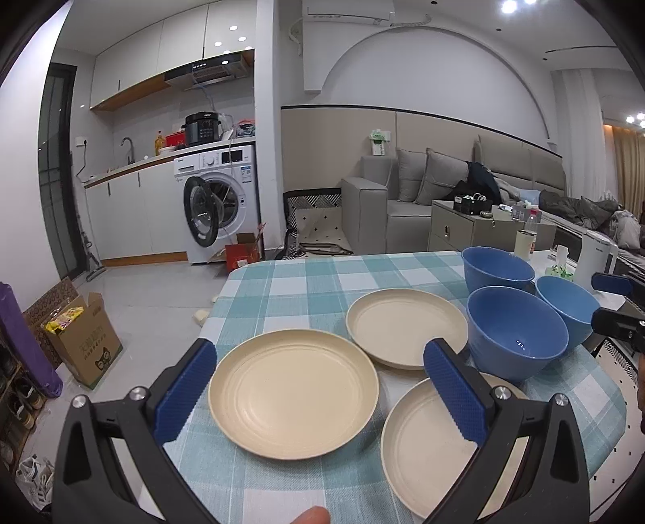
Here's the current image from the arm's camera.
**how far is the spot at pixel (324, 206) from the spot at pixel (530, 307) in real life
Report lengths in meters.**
Looks like 2.067m.

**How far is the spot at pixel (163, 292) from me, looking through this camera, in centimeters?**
About 140.9cm.

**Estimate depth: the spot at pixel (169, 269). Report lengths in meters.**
It's roughly 1.738m from the lens.

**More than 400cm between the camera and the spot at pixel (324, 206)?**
Nope

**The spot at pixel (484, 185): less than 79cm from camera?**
Nope

